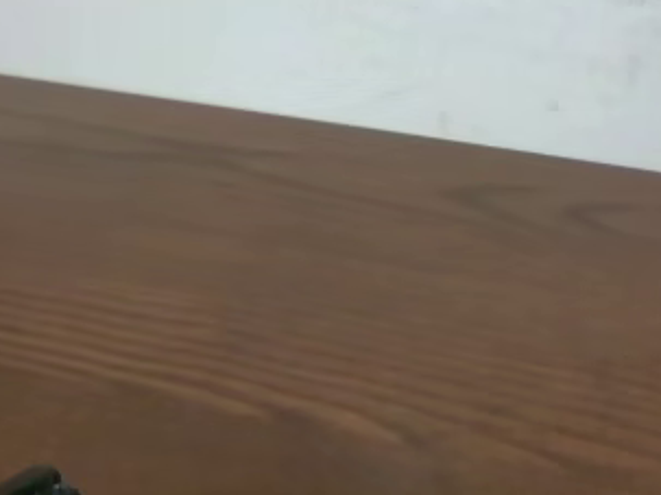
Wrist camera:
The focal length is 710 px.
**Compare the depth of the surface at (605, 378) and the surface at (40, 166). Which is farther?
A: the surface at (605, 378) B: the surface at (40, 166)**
B: the surface at (40, 166)

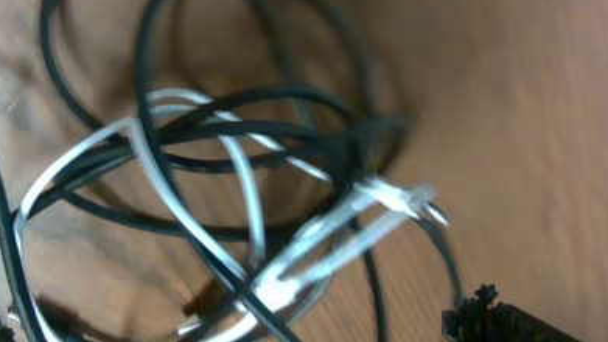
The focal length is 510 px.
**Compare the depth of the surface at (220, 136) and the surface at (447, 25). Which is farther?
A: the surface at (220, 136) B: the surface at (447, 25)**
B: the surface at (447, 25)

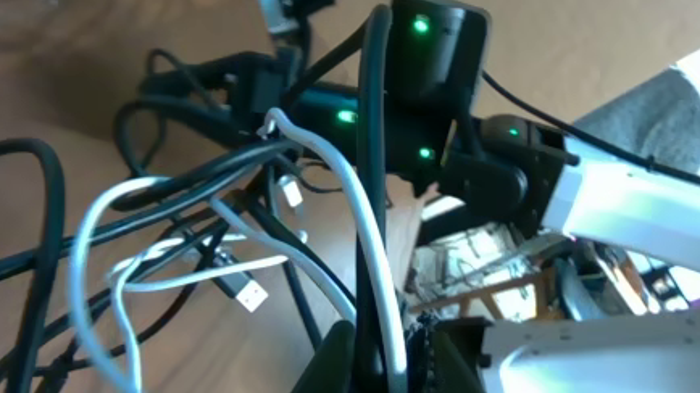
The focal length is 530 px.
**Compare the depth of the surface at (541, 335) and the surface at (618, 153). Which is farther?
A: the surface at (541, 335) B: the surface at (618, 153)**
A: the surface at (541, 335)

